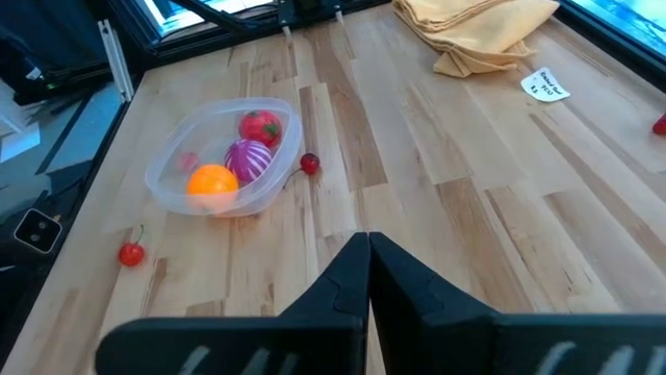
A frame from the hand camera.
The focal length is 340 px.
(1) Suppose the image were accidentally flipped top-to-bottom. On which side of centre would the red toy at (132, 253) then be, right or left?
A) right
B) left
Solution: B) left
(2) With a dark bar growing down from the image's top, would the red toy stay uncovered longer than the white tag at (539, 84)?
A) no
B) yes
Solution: B) yes
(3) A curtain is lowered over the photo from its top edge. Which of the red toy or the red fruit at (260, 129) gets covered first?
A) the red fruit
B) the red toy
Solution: A) the red fruit
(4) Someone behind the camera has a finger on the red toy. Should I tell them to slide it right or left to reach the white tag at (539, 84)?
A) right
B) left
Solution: A) right
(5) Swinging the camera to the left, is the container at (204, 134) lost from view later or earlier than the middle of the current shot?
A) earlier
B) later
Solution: B) later
